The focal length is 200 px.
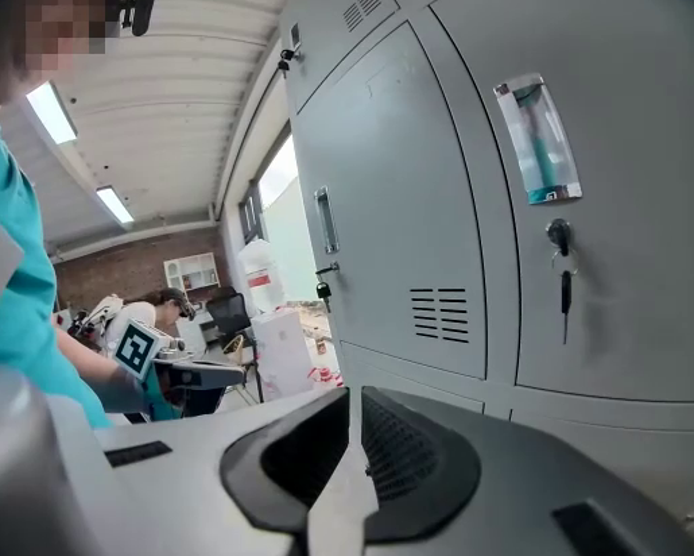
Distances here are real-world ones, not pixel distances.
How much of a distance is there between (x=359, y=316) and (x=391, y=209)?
0.561ft

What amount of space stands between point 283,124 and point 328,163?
7.151 ft

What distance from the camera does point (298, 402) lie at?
0.279 feet

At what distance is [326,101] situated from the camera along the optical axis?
0.271 meters

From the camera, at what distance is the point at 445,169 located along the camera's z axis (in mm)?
170

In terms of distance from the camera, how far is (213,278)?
12.720 ft

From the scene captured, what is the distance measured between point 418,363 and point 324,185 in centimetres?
30.5

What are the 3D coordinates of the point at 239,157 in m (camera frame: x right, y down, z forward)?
(-1.382, -1.548, 2.251)

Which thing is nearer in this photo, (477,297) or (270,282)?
(477,297)

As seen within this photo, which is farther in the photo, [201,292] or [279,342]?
[201,292]

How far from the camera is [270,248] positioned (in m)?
1.404

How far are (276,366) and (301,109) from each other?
4.852ft

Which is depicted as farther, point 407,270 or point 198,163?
point 198,163

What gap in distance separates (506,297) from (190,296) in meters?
4.746

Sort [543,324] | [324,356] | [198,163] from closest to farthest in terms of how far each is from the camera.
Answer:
[543,324], [324,356], [198,163]

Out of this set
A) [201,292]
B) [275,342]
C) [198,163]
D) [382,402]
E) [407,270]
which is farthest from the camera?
[201,292]

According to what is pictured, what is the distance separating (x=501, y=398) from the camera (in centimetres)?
16.0

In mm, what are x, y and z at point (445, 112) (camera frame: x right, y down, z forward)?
(92, -159, 153)

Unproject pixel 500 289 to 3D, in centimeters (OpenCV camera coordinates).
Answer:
(13.6, 0.9, 15.4)

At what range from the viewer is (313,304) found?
87.65 inches

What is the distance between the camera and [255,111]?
63.20 inches

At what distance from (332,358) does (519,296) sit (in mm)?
1694

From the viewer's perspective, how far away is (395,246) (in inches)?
9.36
